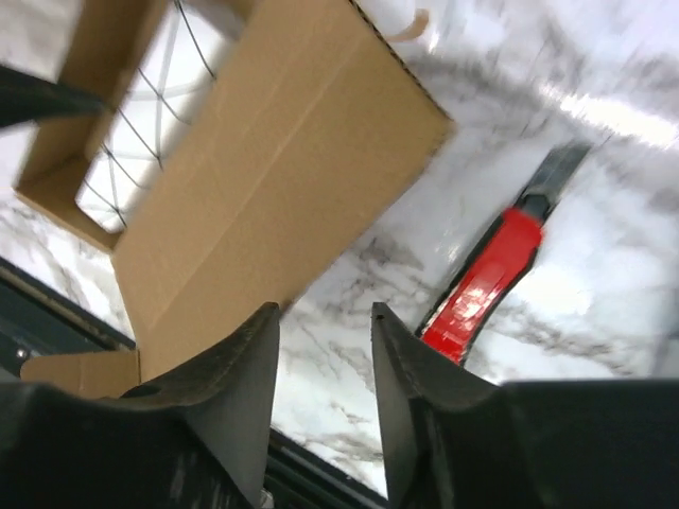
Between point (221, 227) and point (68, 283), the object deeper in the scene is point (68, 283).
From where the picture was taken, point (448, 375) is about 3.2 inches away.
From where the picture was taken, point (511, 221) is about 9.4 inches away.
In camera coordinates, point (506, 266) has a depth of 9.6 inches.
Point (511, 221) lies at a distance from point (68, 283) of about 16.7 inches.
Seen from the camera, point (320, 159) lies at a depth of 6.5 inches.
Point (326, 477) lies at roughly 14.8 inches from the camera.
